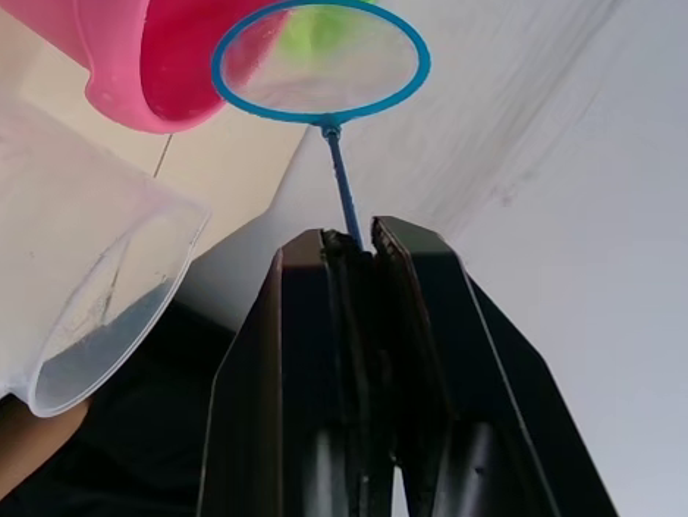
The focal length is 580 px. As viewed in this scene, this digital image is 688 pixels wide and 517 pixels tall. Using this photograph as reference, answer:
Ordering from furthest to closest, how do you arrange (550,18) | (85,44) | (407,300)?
1. (550,18)
2. (85,44)
3. (407,300)

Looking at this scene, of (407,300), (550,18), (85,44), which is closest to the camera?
(407,300)

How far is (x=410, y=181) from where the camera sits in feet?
2.575

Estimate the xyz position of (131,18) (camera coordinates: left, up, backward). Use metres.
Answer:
(0.059, 0.067, -0.153)

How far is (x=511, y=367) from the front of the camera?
0.210 feet

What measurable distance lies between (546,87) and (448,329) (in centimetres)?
70.8

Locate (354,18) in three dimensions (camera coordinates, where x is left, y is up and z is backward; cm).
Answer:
(-0.4, 8.4, -19.7)

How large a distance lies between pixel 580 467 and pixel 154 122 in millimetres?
172

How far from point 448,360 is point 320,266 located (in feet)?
0.067

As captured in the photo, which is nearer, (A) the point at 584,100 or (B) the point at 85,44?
(B) the point at 85,44

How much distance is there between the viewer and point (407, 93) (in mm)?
182

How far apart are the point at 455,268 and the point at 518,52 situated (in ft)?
2.283

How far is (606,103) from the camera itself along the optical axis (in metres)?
0.687

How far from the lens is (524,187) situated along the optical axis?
0.750m

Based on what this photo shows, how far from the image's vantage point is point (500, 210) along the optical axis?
76.9 cm

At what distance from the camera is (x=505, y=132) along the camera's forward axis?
2.401 ft

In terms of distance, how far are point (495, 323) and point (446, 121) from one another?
71.2 centimetres

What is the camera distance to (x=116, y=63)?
164 millimetres

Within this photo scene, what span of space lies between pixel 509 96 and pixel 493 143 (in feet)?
0.201

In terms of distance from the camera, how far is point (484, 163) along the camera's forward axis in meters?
0.752

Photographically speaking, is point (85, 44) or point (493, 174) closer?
point (85, 44)

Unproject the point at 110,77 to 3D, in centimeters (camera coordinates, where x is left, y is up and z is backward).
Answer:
(7.1, 5.5, -16.7)
